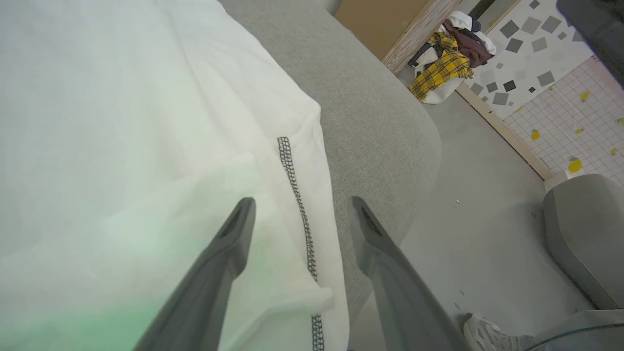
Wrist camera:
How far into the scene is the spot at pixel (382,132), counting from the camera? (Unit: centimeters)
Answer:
~28.2 cm
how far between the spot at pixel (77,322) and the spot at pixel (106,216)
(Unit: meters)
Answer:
~0.043 m
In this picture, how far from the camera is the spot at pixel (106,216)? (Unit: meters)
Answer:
~0.108 m
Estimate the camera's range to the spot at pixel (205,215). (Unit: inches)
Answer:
~5.1 in
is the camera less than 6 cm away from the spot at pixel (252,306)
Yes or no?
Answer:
no
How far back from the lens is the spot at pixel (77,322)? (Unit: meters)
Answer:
~0.089 m
